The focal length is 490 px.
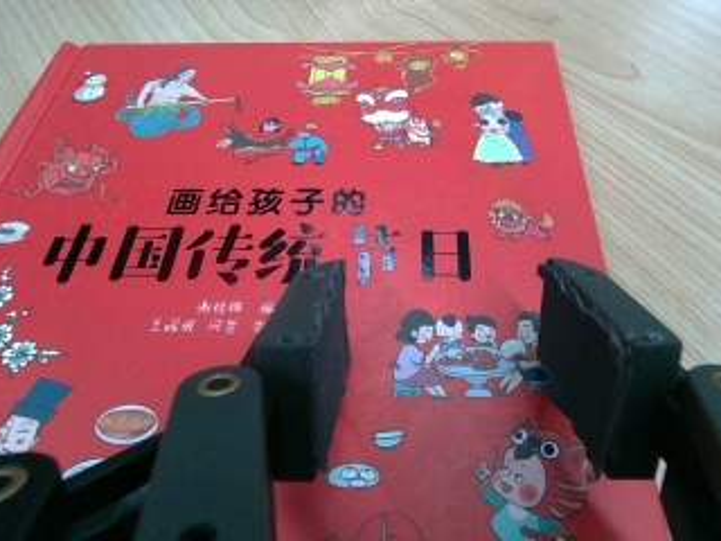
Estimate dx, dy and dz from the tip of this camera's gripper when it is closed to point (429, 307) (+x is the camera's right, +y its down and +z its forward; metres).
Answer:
(-0.003, 0.002, 0.004)

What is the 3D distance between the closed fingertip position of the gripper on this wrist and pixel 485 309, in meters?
0.011

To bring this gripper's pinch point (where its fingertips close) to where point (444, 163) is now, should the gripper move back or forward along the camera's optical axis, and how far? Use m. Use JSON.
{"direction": "forward", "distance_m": 0.028}

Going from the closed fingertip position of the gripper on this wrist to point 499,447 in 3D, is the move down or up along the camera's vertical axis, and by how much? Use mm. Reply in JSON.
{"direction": "down", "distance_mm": 29}

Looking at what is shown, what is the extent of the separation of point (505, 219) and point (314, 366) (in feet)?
0.255

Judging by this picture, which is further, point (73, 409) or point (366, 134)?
point (366, 134)

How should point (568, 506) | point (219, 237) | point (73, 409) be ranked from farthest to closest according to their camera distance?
point (219, 237) → point (73, 409) → point (568, 506)

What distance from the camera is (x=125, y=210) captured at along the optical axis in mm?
140

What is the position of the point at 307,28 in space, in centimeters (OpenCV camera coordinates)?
(-2.1, -9.7, 19.8)

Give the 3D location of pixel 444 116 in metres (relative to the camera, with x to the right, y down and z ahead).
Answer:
(0.026, -0.048, 0.149)

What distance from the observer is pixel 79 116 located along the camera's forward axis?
163mm

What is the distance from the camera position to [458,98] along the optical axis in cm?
15.3

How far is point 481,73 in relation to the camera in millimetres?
159

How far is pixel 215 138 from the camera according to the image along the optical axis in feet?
0.498

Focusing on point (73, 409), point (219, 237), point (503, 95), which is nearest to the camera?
point (73, 409)

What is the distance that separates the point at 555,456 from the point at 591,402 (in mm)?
29

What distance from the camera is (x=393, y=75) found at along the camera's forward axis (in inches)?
6.34

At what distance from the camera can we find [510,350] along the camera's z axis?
0.107 metres

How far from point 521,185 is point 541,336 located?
0.052m

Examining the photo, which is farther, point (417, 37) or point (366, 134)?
point (417, 37)

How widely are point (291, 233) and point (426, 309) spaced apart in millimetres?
41

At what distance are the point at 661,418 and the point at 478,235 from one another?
0.068 metres

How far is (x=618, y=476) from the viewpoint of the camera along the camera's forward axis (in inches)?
2.73

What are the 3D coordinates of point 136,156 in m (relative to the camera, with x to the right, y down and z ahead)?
(-0.066, -0.034, 0.151)

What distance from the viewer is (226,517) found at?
47 millimetres

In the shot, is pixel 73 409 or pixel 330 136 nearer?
pixel 73 409
